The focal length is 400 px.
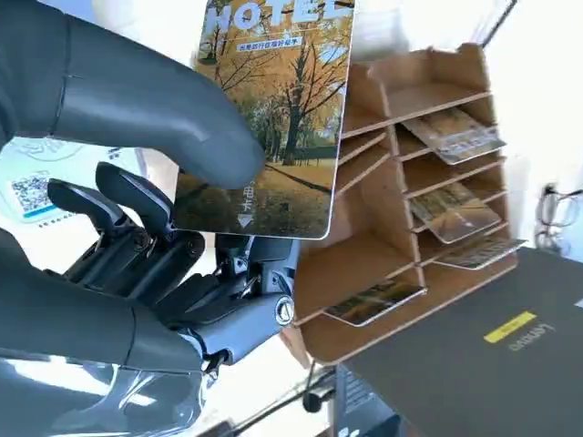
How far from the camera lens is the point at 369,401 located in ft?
1.959

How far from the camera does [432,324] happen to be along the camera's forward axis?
482 mm

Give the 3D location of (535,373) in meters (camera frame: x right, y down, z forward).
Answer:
(0.236, 0.151, 0.400)

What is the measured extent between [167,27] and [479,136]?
0.227 metres

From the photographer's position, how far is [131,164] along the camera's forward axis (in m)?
0.266

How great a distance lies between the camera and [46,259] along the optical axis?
267mm

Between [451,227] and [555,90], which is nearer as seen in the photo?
[451,227]

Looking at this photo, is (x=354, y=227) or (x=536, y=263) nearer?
(x=354, y=227)

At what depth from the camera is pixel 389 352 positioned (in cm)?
45.2

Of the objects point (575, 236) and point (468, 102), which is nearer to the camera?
point (468, 102)

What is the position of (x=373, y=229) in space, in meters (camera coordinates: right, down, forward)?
(0.064, 0.009, 0.316)

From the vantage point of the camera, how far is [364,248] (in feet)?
0.995

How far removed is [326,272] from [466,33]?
266 millimetres

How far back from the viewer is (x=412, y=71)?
328 millimetres

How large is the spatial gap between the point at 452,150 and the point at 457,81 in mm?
76

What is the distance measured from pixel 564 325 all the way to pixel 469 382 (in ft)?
0.437

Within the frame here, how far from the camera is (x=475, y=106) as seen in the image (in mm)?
310
